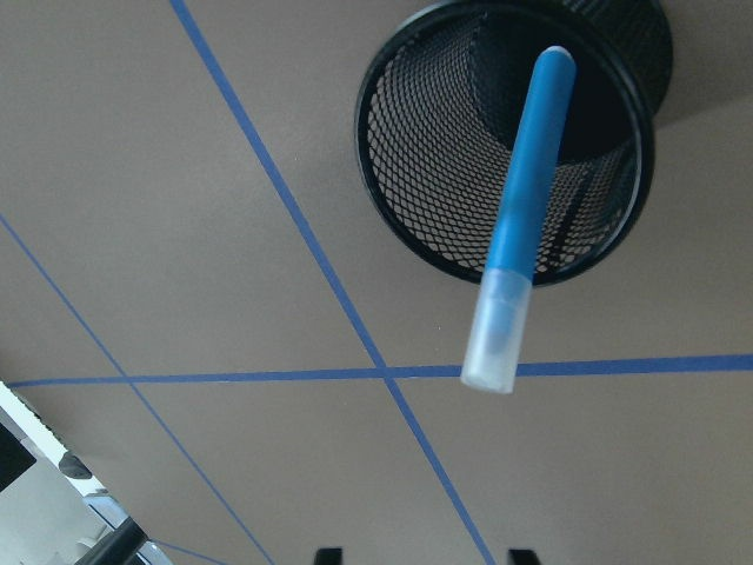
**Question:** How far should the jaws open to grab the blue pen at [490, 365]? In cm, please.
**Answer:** 1.4 cm

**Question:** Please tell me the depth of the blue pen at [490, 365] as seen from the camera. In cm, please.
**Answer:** 15.6 cm

